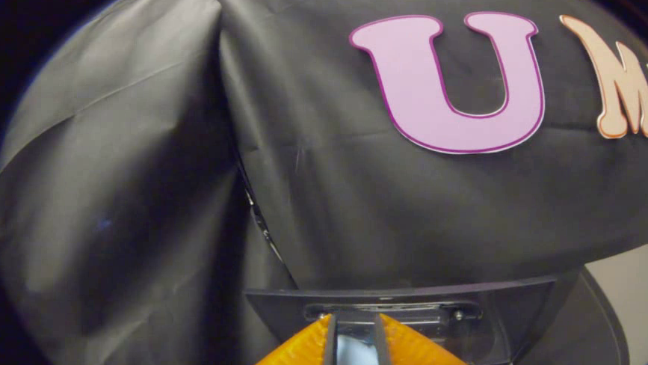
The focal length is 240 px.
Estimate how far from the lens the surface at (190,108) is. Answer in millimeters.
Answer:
Roughly 326 millimeters
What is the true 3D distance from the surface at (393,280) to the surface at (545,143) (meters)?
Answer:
Roughly 0.442 meters
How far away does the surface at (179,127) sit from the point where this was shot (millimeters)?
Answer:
Roughly 316 millimeters
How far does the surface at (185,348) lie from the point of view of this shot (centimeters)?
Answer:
Roughly 25.5 centimeters
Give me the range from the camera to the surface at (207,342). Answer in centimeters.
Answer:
Roughly 29.1 centimeters
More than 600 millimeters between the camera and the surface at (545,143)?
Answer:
No
